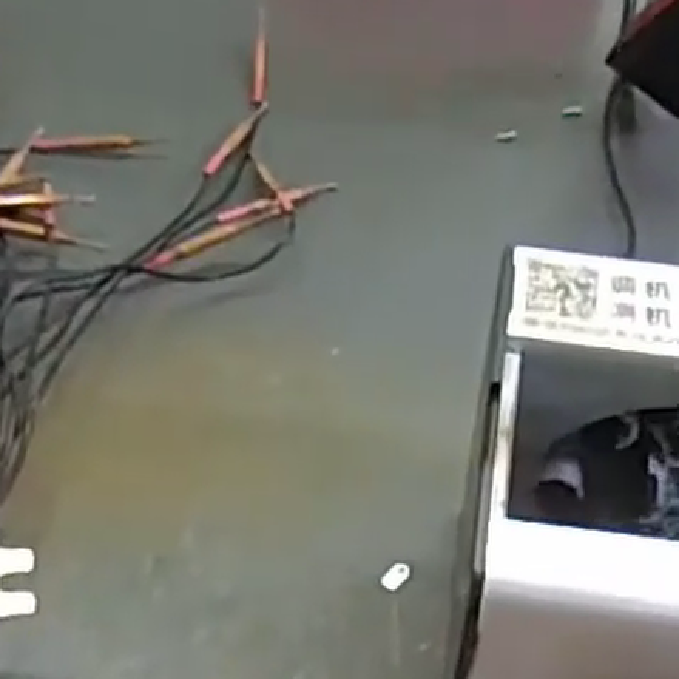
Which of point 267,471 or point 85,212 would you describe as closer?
point 267,471

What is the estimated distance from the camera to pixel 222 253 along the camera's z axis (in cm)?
53.4

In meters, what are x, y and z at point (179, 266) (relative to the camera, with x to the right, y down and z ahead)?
(-0.070, -0.032, 0.527)

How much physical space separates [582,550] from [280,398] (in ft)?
0.751

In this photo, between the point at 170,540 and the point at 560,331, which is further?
the point at 170,540

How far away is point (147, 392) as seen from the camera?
0.493 m

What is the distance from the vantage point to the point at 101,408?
0.488m

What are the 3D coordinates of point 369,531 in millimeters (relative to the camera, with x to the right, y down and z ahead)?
(12, 73, 449)

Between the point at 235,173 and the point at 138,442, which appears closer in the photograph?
the point at 138,442

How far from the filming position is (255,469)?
0.472 metres

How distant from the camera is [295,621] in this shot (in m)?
0.429

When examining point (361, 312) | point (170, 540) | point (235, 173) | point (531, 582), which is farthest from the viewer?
point (235, 173)

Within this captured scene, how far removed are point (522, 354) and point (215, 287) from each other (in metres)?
0.224

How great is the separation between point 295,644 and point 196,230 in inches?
7.99

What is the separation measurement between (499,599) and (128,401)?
25.0 cm

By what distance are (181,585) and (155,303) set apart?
0.134 meters

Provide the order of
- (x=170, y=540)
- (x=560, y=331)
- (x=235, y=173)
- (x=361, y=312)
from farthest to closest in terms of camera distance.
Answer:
(x=235, y=173) > (x=361, y=312) > (x=170, y=540) > (x=560, y=331)

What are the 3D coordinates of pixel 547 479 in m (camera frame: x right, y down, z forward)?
(0.068, 0.046, 0.382)

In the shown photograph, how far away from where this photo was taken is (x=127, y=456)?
474 mm

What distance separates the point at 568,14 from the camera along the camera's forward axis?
695mm

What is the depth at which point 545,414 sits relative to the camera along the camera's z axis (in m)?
0.349

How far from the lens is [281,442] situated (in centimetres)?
47.9

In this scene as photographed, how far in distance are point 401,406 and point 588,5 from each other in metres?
0.334
